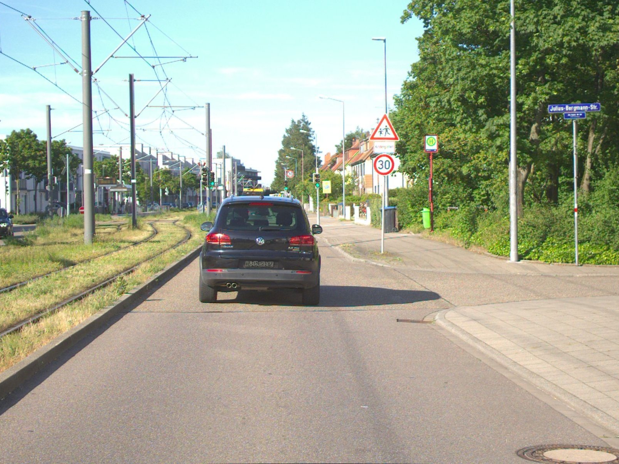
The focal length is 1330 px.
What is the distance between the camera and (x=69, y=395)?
1059 centimetres

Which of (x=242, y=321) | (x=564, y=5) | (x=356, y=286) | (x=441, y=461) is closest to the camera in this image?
(x=441, y=461)

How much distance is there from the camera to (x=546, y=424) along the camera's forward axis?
9679 mm

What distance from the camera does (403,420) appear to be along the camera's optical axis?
974cm

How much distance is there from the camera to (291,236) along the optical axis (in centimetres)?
1925

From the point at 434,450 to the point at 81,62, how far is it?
33.4m

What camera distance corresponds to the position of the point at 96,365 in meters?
12.5

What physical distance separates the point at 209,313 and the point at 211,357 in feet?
17.4

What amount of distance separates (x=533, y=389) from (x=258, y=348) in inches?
149

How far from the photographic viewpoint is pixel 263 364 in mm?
12884

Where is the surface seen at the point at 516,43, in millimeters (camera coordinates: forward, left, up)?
(33637, -5251, 4754)

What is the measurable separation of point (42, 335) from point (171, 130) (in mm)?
64965

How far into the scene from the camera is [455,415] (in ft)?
32.9

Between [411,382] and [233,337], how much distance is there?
3.95 meters

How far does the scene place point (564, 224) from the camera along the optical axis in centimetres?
3298

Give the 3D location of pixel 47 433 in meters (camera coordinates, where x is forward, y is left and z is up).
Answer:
(8.89, 1.75, -1.34)

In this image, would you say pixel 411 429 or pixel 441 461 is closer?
pixel 441 461

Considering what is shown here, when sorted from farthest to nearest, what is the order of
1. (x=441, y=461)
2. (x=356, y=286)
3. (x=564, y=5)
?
1. (x=564, y=5)
2. (x=356, y=286)
3. (x=441, y=461)

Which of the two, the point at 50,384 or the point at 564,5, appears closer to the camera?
the point at 50,384

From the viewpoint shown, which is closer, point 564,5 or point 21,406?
point 21,406

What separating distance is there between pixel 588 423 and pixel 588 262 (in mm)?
21720

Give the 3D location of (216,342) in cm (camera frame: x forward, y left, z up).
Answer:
(1472, 104, -122)

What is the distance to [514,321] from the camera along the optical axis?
1731cm
